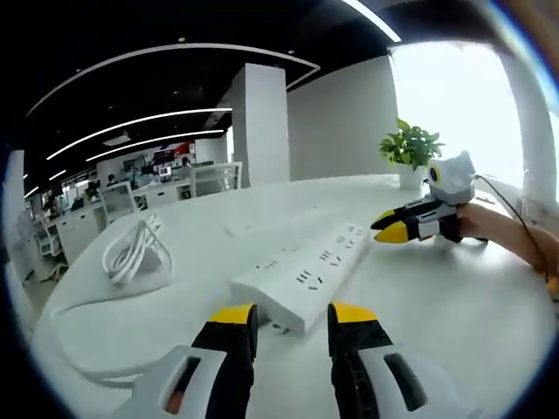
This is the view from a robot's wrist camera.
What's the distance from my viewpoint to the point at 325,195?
around 67 centimeters

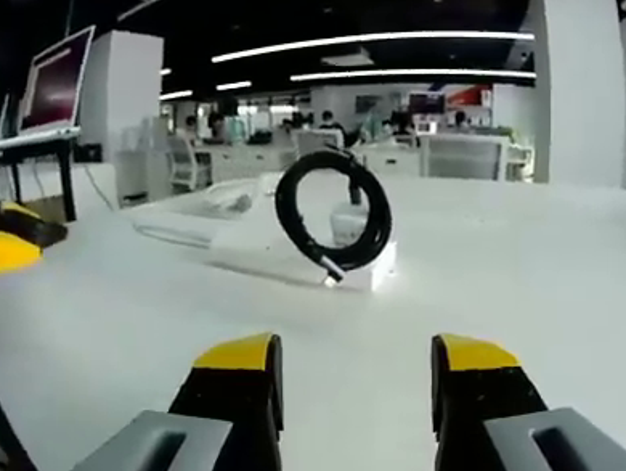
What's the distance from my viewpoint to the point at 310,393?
around 20 centimeters

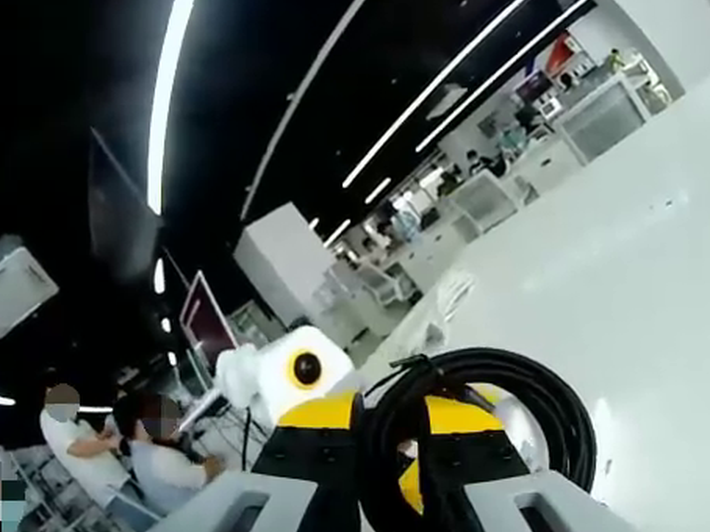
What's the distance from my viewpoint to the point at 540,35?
around 360 centimeters

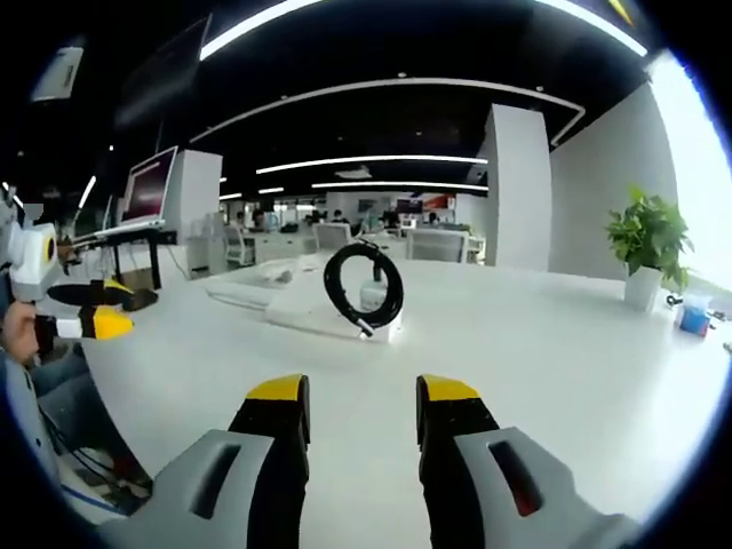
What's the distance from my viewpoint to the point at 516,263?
around 271 centimeters

